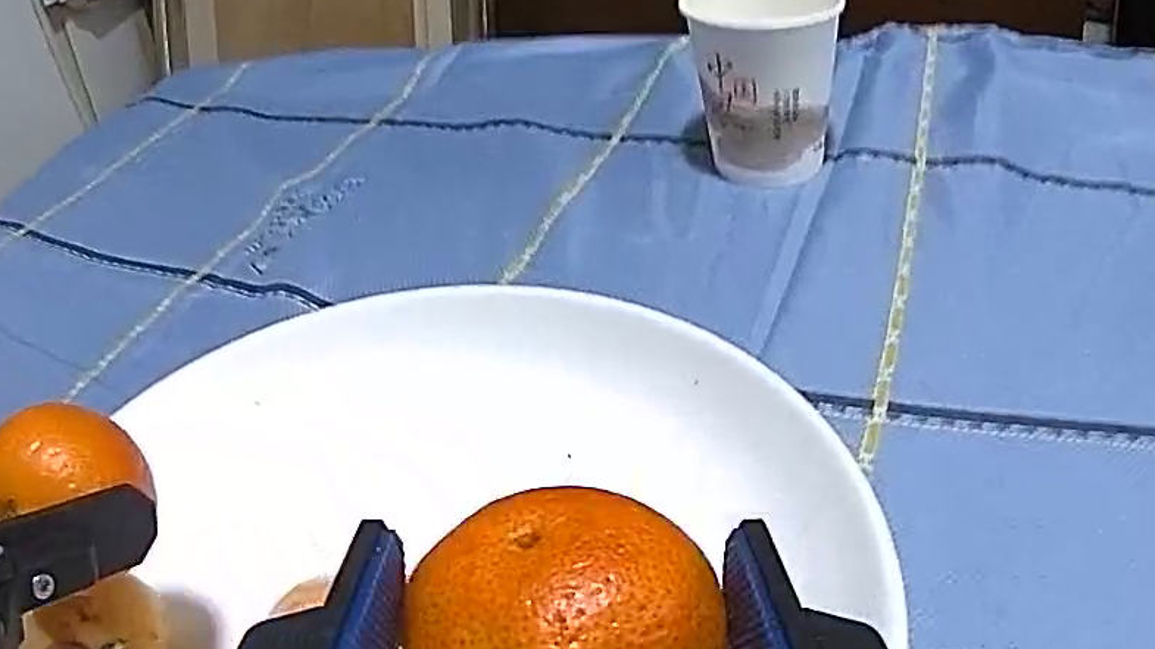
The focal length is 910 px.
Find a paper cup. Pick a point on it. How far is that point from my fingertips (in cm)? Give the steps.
Where the fingertips would meet: at (573, 564), depth ~ 12.9 cm
Paper cup: at (761, 25), depth ~ 35.2 cm
Forward = object depth - fingertip depth = 35.2 - 12.9 = 22.3 cm
Right of the fingertips ~ 7.9 cm
Down from the fingertips ~ -15.5 cm
Total distance = sqrt(forward**2 + right**2 + down**2) = sqrt(22.3**2 + 7.9**2 + (-15.5)**2) = 28.3 cm
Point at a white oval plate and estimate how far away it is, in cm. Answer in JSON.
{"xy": [425, 403], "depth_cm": 30.0}
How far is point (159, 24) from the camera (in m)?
1.420
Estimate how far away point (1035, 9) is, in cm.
103.3
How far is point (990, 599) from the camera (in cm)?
22.2
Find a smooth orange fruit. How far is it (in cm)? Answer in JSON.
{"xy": [58, 451], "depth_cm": 17.9}
